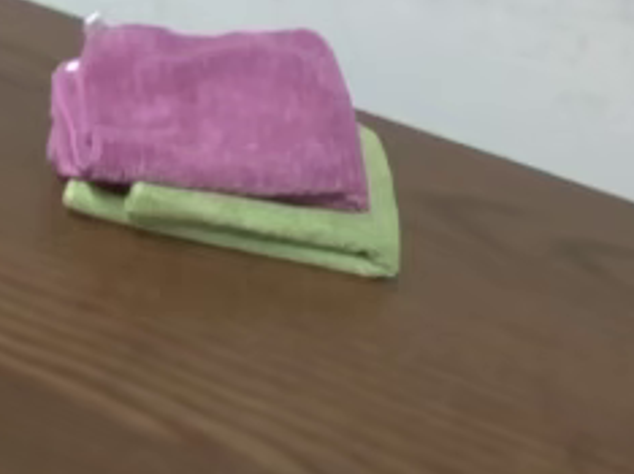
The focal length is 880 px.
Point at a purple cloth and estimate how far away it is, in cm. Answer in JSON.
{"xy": [199, 112], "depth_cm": 44.1}
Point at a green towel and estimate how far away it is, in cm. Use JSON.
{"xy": [342, 242], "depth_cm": 44.1}
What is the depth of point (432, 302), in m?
0.451
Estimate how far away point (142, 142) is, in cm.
42.1
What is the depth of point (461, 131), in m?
0.655
